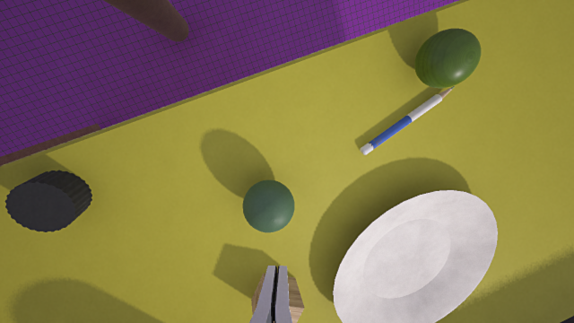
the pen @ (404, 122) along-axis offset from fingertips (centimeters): 9.9
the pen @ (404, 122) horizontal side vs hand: right
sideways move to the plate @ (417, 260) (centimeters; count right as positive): +14.7
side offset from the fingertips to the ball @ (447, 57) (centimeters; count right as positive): +10.8
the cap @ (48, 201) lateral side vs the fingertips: left
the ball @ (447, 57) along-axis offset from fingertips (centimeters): 6.8
